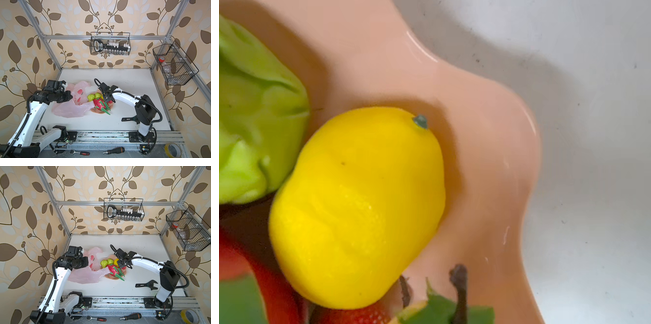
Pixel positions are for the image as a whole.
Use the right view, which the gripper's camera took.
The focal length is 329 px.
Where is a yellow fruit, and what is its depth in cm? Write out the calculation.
Position in the image: (360, 207)
Endpoints: (290, 283), (424, 127)
Size in pixels = sqrt((424 - 290)**2 + (283 - 127)**2) = 206 px
Actual size ~ 7.6 cm
Depth = focal length * actual size / size in pixels = 329 * 7.6 / 206 = 12.1 cm
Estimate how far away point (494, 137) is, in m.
0.133
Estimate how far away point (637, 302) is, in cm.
20.9
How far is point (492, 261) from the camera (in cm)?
14.7
